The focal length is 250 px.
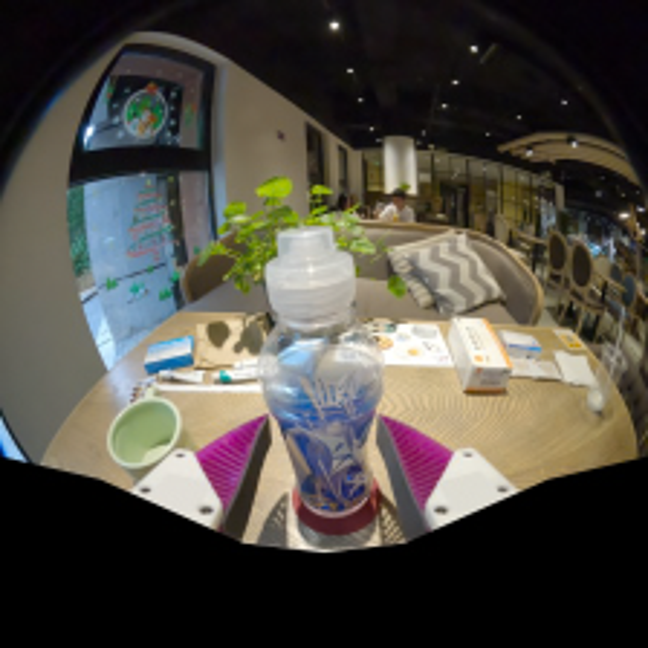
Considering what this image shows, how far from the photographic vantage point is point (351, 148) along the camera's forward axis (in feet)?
16.474

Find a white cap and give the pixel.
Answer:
(310,279)

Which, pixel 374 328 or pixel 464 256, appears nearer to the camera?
pixel 374 328

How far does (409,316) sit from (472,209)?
18.565 ft

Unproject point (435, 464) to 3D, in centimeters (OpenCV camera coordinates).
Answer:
(4.7, 6.1, 8.8)

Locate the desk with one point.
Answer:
(536, 420)

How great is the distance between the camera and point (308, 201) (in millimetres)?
3340

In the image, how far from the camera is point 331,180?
4.255 meters

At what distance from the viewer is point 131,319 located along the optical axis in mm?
1028

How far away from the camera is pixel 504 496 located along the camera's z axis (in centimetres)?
5.4

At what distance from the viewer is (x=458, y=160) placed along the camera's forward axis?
14.471ft

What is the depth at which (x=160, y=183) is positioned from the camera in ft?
3.431

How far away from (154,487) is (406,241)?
1.492 m

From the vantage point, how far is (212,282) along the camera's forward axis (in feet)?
4.436

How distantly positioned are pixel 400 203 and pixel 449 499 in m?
3.280

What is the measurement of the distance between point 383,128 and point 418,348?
17.198 ft

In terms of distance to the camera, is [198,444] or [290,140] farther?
[290,140]

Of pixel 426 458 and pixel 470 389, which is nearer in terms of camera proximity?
pixel 426 458

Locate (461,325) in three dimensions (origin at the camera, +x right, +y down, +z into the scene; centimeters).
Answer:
(24.6, 0.5, 41.2)
